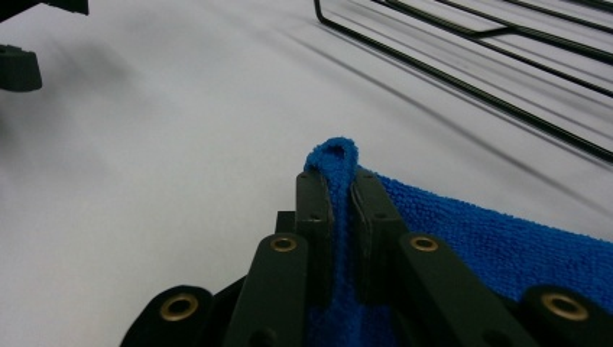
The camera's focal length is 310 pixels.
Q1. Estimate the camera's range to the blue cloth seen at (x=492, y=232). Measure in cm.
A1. 9.9

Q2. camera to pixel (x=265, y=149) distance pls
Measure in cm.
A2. 18.1

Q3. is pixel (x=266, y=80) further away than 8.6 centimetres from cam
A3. yes

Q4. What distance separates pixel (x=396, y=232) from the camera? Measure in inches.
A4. 2.9

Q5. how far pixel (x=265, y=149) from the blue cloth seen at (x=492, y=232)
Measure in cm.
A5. 12.1

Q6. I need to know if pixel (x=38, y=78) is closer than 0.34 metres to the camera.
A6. yes

